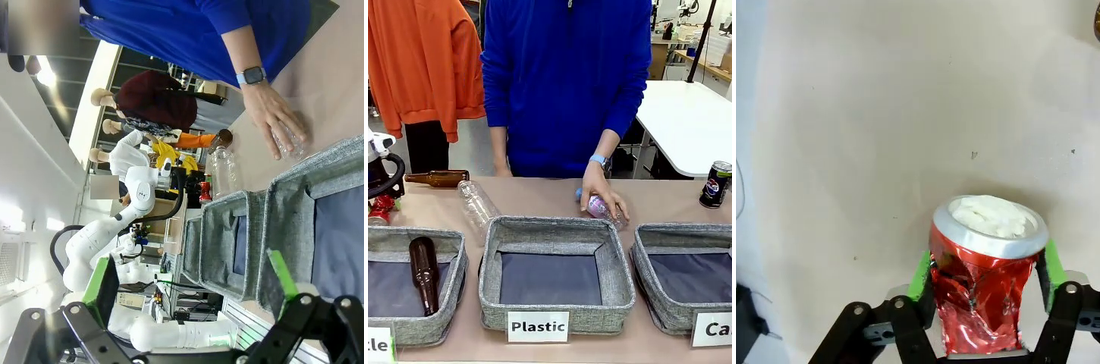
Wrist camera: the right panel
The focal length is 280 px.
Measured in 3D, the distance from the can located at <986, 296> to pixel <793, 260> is 13.4 centimetres.
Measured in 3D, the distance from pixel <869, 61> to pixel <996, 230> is 9.6 centimetres.
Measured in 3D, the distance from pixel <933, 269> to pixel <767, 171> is 11.3 centimetres.
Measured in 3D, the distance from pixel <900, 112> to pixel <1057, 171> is 8.3 centimetres.
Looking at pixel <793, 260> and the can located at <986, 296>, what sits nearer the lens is the can located at <986, 296>.
